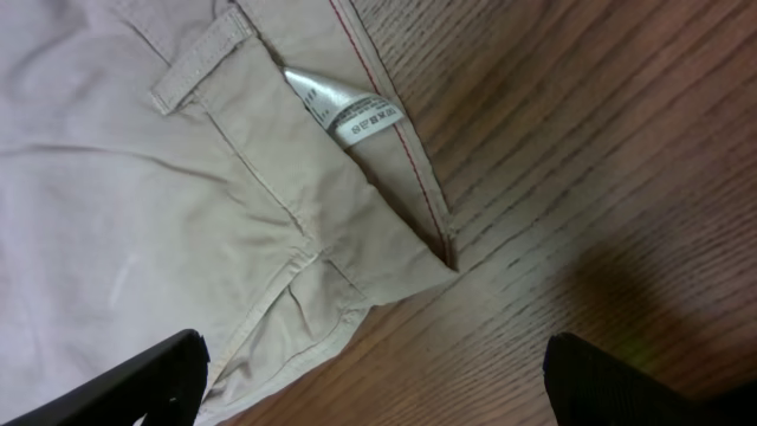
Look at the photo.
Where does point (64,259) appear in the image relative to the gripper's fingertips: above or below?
above
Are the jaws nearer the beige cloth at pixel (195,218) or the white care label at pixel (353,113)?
white care label
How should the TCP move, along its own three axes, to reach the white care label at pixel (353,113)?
0.009 m to the left, 0.044 m up, 0.080 m forward
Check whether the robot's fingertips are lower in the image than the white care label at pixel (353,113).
yes
